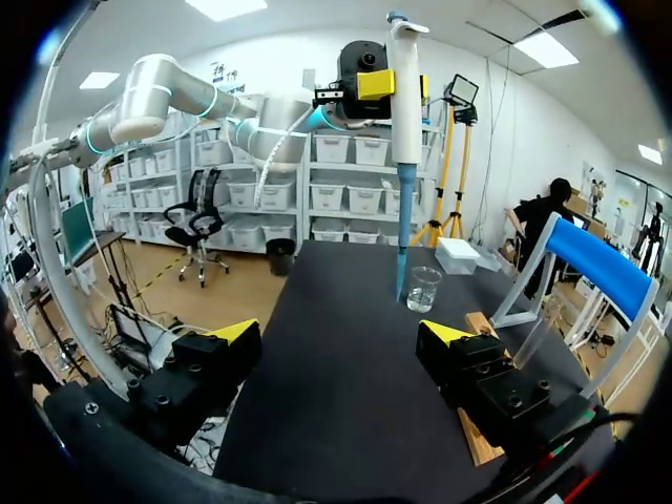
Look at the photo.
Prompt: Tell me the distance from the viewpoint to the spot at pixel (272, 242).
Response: 1.94 metres

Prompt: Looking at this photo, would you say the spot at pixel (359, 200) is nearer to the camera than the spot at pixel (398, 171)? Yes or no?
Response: No

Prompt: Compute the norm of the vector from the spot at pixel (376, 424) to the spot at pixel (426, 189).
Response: 2.26 metres

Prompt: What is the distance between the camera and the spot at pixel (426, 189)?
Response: 2.15 metres

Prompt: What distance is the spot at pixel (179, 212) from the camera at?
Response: 1.94 metres

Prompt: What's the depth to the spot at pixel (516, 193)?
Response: 2.18 metres

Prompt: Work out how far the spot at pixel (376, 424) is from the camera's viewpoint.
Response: 0.22 metres

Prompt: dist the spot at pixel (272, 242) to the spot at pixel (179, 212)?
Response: 1.20 metres

